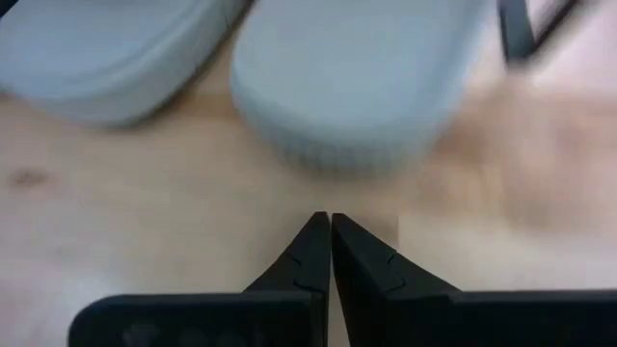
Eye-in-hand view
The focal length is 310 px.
- which one is more distant the spot at pixel (533, 325) or the spot at pixel (231, 139)
- the spot at pixel (231, 139)
- Camera-to-spot at pixel (424, 63) range?
- ~10.5cm
- Is the spot at pixel (290, 213) out past 5cm from the camera?
- yes
- So how far away from us is the spot at pixel (165, 72) in this picture?
- ~12.0cm
- What's the depth to the spot at pixel (254, 214)?
- ~12.2cm
- Using depth, how far is the spot at pixel (165, 72) from the spot at pixel (424, 63)?
- ~9.5cm
- Where along the depth axis is the spot at pixel (144, 76), counting from the camera?
- ~11.5cm
